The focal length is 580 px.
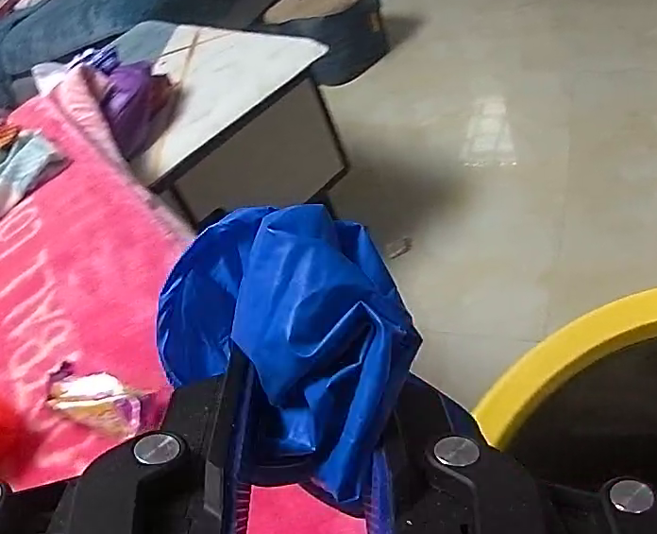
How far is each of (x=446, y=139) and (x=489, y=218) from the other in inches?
11.53

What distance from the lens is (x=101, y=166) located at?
51.2 cm

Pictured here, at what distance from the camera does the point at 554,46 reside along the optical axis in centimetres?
142.2

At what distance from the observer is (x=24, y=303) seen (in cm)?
39.2

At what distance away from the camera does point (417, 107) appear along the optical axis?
142.5cm

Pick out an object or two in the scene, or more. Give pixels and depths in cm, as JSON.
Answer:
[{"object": "crumpled blue bag", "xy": [292, 314], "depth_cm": 9.1}]

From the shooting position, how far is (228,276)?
0.122 meters

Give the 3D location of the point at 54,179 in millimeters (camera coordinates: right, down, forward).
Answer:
(-272, -82, 526)

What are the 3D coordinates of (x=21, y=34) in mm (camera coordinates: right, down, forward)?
(-1158, -847, 1830)

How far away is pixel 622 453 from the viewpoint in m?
0.335

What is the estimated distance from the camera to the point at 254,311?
9.9 centimetres

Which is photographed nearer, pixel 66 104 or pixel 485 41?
pixel 66 104

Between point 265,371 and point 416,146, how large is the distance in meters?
1.277

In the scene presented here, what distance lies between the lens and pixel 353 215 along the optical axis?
1.226 m

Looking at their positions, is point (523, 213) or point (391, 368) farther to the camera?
point (523, 213)

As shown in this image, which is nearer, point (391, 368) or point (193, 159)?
point (391, 368)

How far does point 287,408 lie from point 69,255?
377mm

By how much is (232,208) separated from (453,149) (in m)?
0.586
